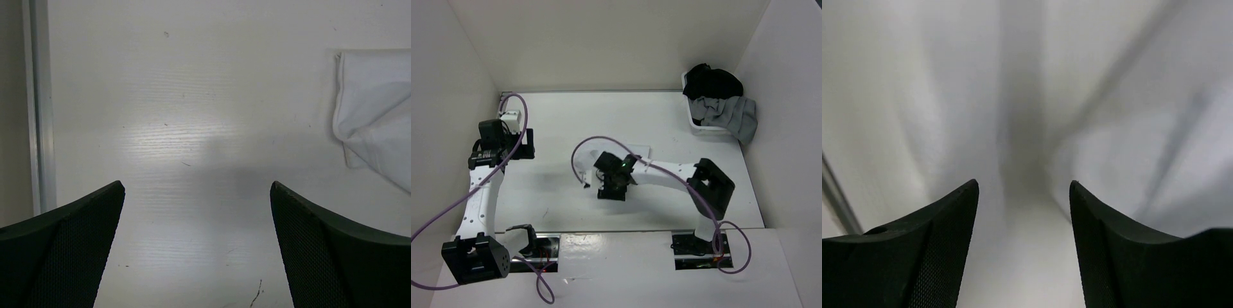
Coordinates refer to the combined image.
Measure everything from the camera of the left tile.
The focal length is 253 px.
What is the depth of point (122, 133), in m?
0.331
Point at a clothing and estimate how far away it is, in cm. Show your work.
Position in the image: (375, 106)
Edge pixels: (371, 50), (371, 169)
Size in the image = 169 - 50 = 119 px
Actual size ≈ 15.2 cm
Depth = focal length * actual size / size in the image = 253 * 15.2 / 119 = 32.3 cm
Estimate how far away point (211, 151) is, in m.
0.328
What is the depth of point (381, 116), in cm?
32.0
